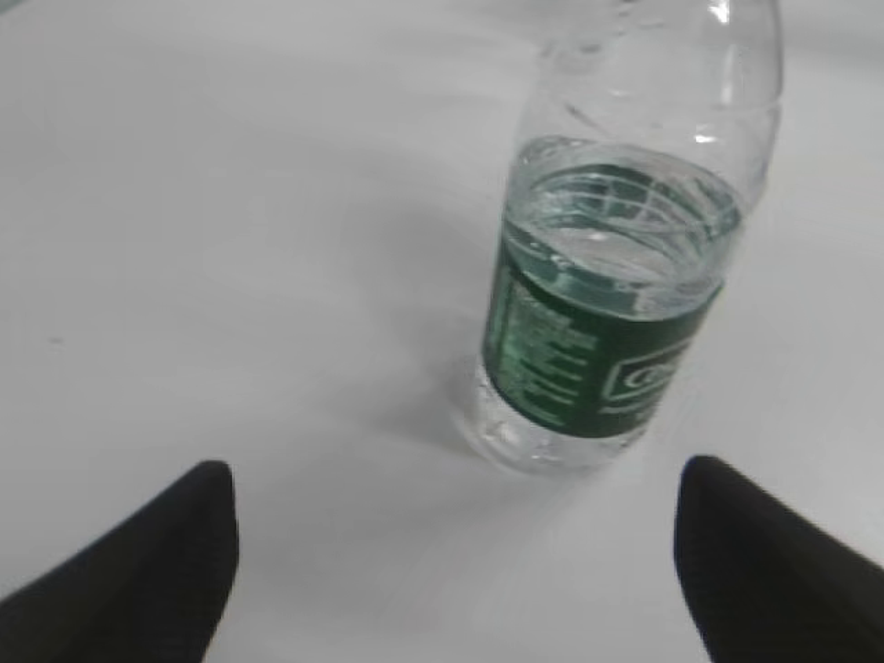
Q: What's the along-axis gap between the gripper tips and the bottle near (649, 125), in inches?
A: The bottle near (649, 125) is 11.4 in ahead.
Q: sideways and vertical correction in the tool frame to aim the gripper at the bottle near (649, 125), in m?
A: The gripper should go 0.110 m right and 0.035 m up.
